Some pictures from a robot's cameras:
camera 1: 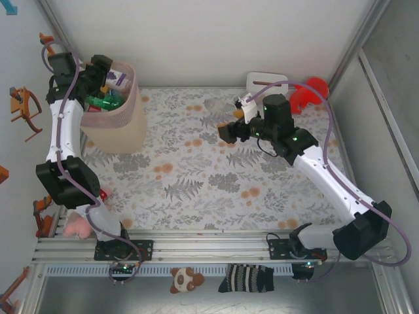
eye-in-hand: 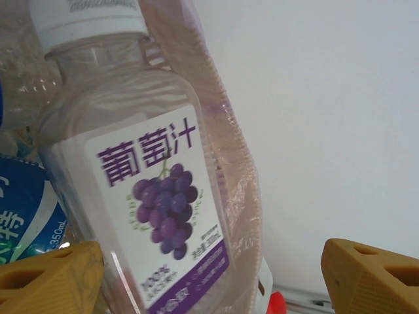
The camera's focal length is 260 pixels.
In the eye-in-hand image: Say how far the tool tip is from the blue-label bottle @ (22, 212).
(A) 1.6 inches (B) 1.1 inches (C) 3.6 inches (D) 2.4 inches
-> (C) 3.6 inches
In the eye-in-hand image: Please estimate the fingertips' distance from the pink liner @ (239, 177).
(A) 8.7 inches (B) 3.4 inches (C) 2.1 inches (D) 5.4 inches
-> (B) 3.4 inches
